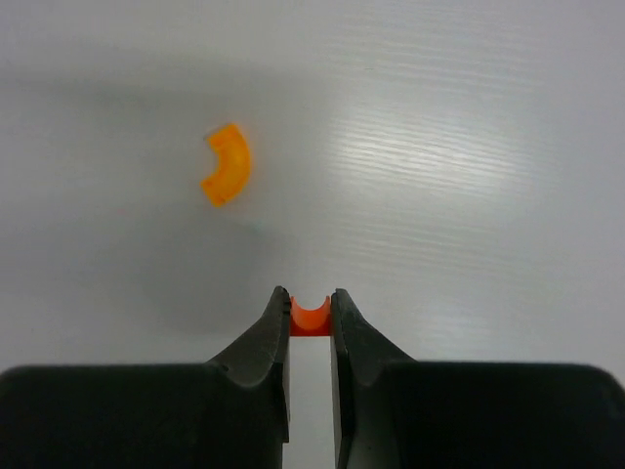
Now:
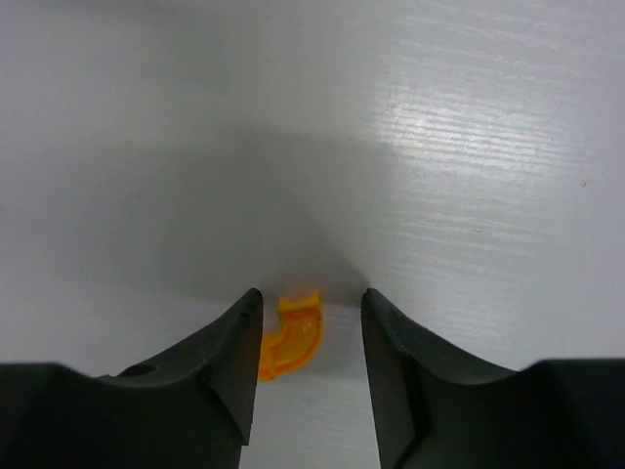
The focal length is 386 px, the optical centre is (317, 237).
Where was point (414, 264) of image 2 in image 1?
[328, 94]
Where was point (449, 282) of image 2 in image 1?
[356, 109]
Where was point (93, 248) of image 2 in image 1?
[84, 89]
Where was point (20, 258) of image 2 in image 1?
[26, 100]
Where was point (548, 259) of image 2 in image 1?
[426, 87]
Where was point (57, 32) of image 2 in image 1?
out of view
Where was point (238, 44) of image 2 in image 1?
out of view
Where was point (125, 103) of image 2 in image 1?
out of view
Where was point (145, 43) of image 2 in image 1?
out of view
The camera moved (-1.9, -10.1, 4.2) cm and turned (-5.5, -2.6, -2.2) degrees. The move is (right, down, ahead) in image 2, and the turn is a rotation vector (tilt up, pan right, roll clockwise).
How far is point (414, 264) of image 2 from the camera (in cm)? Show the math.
Same point in image 1: (328, 94)
Lens distortion: small
Without the rotation = (328, 94) rotated by (5.5, 2.6, 2.2) degrees = (353, 51)
Disparity in y = 51 − 264 = -213 px
Pixels from centre = 51 − 237 = -186 px
Depth = (focal length × move down − pixels from centre × move ahead) / disparity = (386 × (-10.1) − (-186) × 4.2) / (-213) = (-3898.6 − (-781.2)) / (-213) = -3117.4 / (-213) = 14.6 cm
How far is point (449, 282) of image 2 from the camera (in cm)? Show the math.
Same point in image 1: (356, 109)
Lens distortion: small
Without the rotation = (356, 109) rotated by (5.5, 2.6, 2.2) degrees = (381, 67)
Disparity in y = 67 − 282 = -215 px
Pixels from centre = 67 − 237 = -170 px
Depth = (focal length × move down − pixels from centre × move ahead) / disparity = (386 × (-10.1) − (-170) × 4.2) / (-215) = (-3898.6 − (-714)) / (-215) = -3184.6 / (-215) = 14.8 cm
